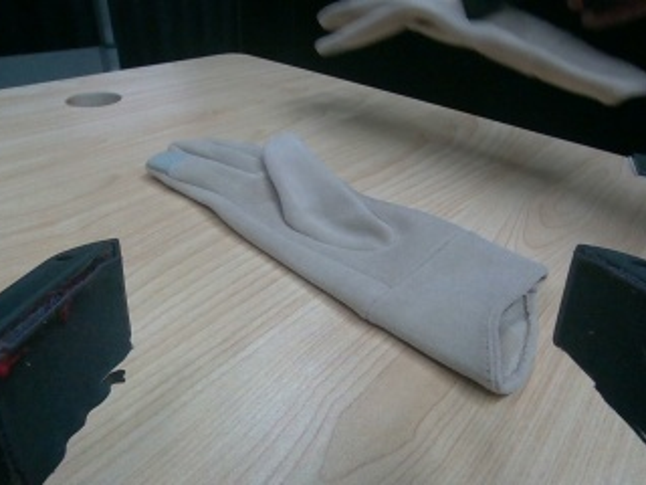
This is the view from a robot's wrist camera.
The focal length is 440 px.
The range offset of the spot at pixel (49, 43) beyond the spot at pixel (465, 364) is 37.3 inches.
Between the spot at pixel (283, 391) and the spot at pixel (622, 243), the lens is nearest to the spot at pixel (283, 391).
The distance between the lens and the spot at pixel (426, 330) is 7.3 inches.
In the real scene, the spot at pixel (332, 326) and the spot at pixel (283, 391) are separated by 1.5 inches, point to point.
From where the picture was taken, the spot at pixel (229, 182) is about 10.8 inches away.
